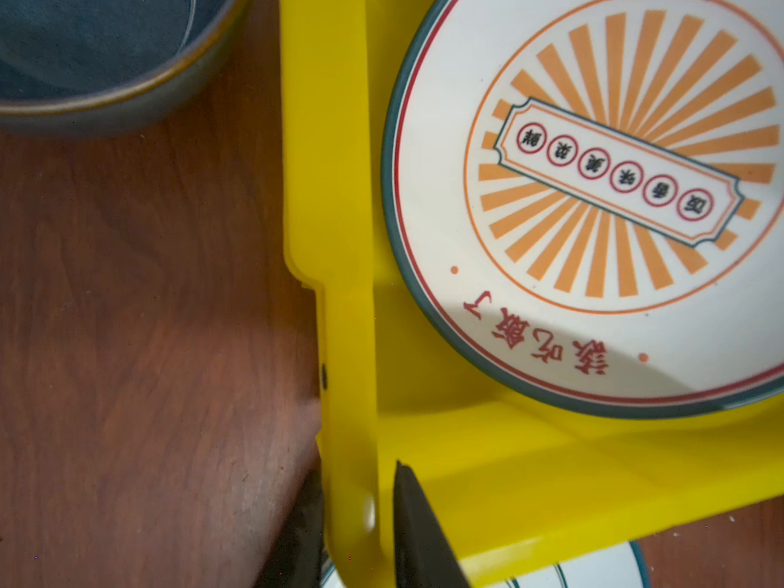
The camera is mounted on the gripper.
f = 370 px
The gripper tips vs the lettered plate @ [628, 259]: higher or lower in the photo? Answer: lower
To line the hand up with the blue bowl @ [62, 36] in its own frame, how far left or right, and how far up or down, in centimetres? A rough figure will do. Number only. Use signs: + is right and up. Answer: -12, +10
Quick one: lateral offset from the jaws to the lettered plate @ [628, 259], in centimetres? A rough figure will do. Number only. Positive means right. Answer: +11
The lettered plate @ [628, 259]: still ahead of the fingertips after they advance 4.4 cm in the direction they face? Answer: yes
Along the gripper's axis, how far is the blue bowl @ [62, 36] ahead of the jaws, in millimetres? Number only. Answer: 114
